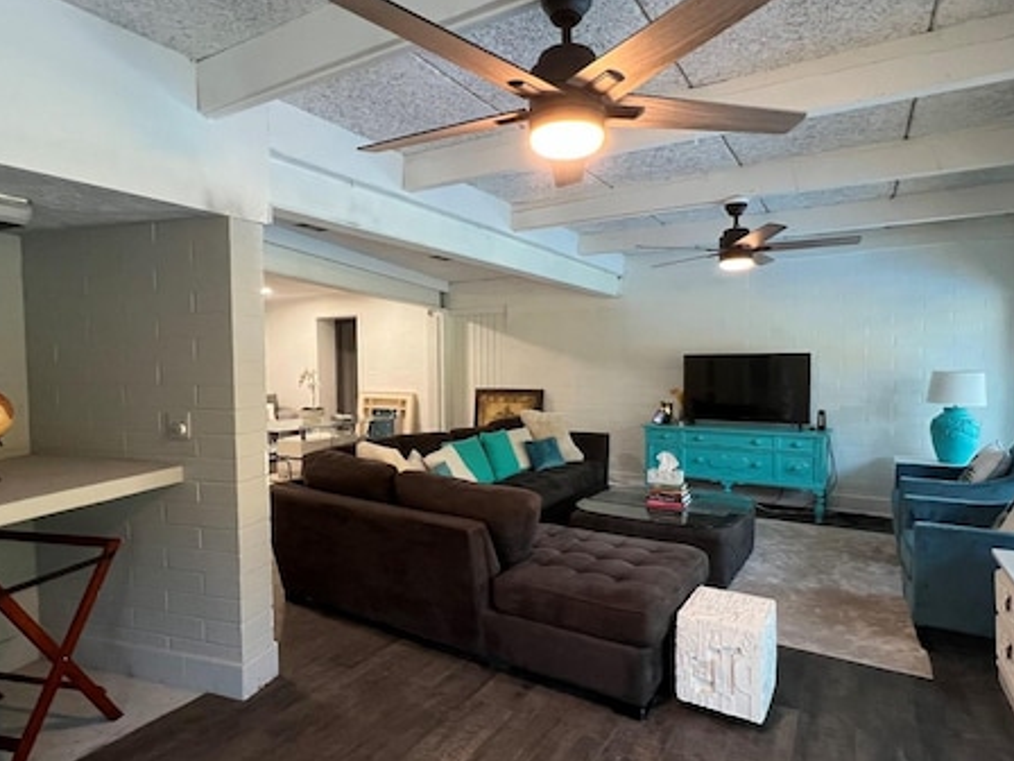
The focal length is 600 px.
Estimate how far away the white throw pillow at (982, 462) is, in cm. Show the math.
Edge pixels: (961, 476), (1011, 458)
Real size ≈ 35.7 cm
Size in the image = √((1011 - 961)² + (476 - 458)²) = 53 px
Depth = focal length × real size / size in the image = 600 × 35.7 / 53 = 404.2 cm
